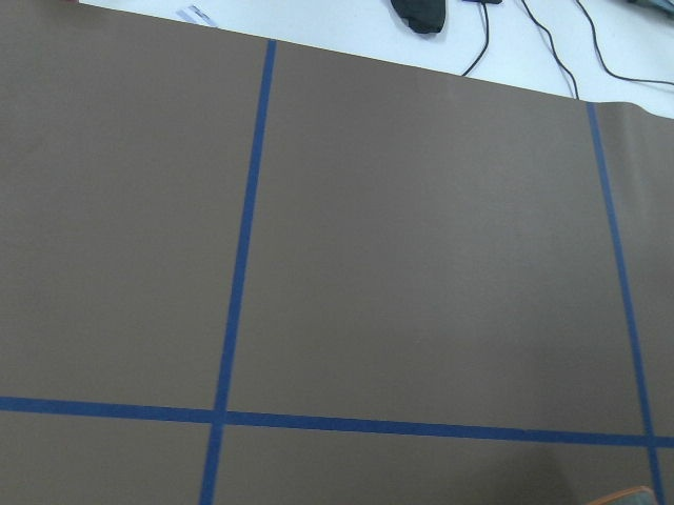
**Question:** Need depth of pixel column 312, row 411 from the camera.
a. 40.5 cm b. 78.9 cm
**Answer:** a. 40.5 cm

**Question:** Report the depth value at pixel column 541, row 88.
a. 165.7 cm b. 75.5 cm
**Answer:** b. 75.5 cm

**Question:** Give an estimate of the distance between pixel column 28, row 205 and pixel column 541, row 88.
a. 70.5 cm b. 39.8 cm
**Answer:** a. 70.5 cm

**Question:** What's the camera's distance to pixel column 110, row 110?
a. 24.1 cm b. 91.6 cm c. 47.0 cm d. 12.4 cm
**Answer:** c. 47.0 cm

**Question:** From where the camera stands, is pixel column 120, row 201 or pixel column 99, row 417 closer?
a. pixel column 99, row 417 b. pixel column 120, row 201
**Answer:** a. pixel column 99, row 417

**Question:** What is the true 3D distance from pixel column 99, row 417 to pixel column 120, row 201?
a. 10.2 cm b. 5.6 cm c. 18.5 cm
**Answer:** c. 18.5 cm

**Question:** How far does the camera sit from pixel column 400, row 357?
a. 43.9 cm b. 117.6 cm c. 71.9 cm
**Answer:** a. 43.9 cm

